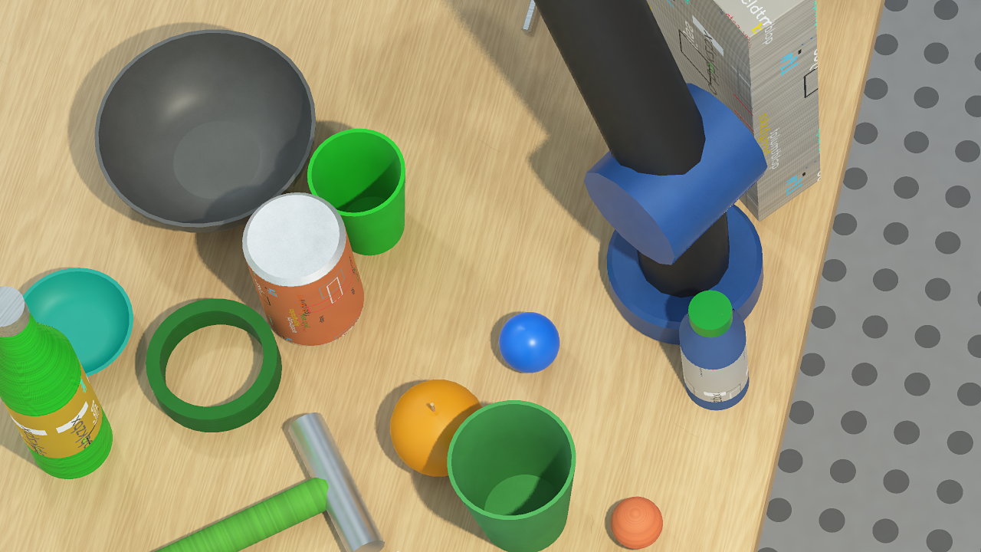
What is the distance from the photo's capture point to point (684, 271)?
2503mm

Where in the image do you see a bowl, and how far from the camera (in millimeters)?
(205, 129), 2674 millimeters

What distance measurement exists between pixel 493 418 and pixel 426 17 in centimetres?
38.6

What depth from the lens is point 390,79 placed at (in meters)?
2.682

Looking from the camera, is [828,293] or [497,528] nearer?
[497,528]

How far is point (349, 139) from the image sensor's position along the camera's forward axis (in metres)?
2.574

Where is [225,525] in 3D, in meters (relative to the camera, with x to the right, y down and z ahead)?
(-0.187, 0.176, 2.510)

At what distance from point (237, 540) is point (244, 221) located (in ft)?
0.788

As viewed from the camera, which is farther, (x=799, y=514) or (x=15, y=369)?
(x=799, y=514)

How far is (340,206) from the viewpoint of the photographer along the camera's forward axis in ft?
8.606

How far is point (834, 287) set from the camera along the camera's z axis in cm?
360.0

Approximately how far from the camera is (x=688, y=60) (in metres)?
2.507

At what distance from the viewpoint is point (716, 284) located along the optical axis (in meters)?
2.543

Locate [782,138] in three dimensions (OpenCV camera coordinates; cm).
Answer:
(20.7, -9.7, 251.2)

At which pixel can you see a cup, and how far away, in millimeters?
[362, 186], 2624 millimeters

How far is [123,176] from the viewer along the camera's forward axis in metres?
2.635

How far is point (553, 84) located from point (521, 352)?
24.1 centimetres

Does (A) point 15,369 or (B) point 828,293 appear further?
(B) point 828,293

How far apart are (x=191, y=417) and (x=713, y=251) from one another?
0.393 meters
